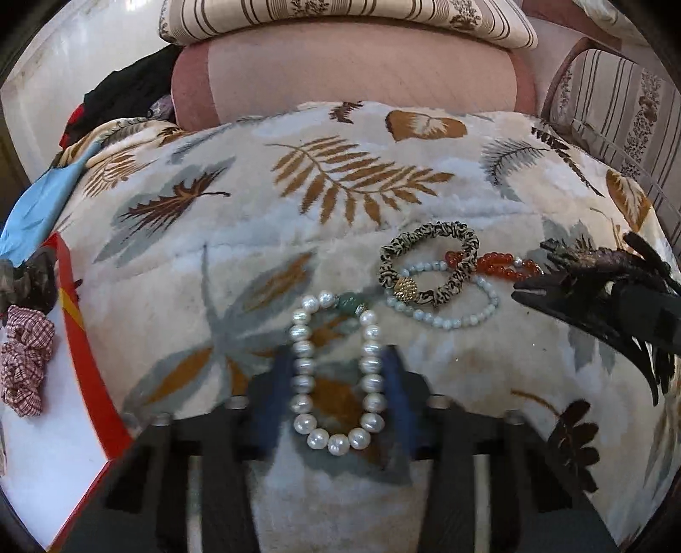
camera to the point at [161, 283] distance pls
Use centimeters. Roughly 14.3 cm.
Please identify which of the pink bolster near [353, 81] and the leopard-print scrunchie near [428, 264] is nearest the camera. The leopard-print scrunchie.
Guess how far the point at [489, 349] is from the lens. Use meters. Roughly 0.124 m.
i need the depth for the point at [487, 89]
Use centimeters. Roughly 36.6 cm.
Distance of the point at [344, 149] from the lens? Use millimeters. Roughly 241 mm.
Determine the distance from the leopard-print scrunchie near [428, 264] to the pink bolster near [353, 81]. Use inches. Roughly 15.8 in.
